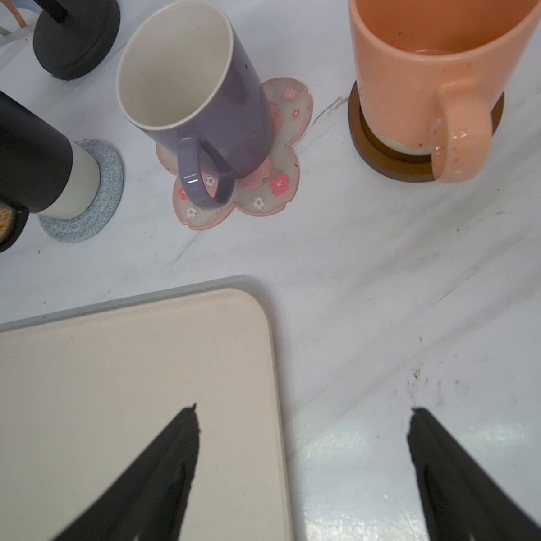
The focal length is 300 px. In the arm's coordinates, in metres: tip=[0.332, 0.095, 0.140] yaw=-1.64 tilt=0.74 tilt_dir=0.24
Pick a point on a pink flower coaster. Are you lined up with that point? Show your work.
Pink flower coaster: pixel (263, 192)
Spot straight below the gripper: (347, 374)
Gap right in the image ≈ -0.063 m
Gap up in the image ≈ 0.135 m
Image right, in the arm's axes = (cos(yaw), sin(yaw)) = (cos(-1.64), sin(-1.64)) = (-0.069, -0.998)
Image up, in the arm's axes = (-sin(yaw), cos(yaw)) = (0.998, -0.069)
Move = gap right × image right + gap up × image up = -0.063 × (-0.069, -0.998) + 0.135 × (0.998, -0.069) = (0.139, 0.054) m
Target = tip + move = (0.332, 0.095) + (0.139, 0.054) = (0.471, 0.149) m
Distance to move = √(0.139² + 0.054²) = 0.149 m
Lined up (within 0.02 m)? 0.149 ≥ 0.02, so no
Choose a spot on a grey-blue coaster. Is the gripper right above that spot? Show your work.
Grey-blue coaster: pixel (80, 228)
Spot straight below the gripper: (347, 374)
Gap right in the image ≈ -0.255 m
Gap up in the image ≈ 0.123 m
Image right, in the arm's axes = (cos(yaw), sin(yaw)) = (cos(-1.64), sin(-1.64)) = (-0.069, -0.998)
Image up, in the arm's axes = (-sin(yaw), cos(yaw)) = (0.998, -0.069)
Move = gap right × image right + gap up × image up = -0.255 × (-0.069, -0.998) + 0.123 × (0.998, -0.069) = (0.140, 0.246) m
Target = tip + move = (0.332, 0.095) + (0.140, 0.246) = (0.472, 0.341) m
Distance to move = √(0.140² + 0.246²) = 0.283 m
Lined up (within 0.02 m)? 0.283 ≥ 0.02, so no
